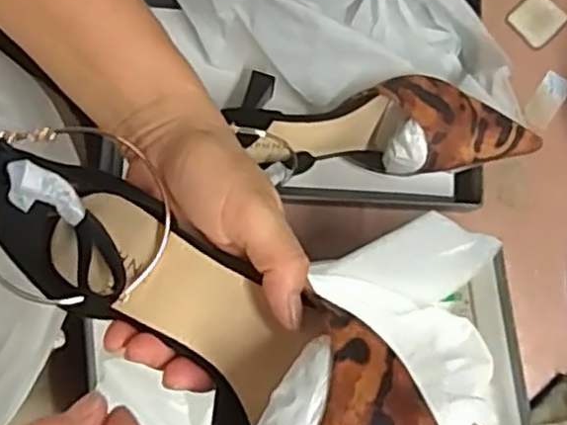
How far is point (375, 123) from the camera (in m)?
0.55
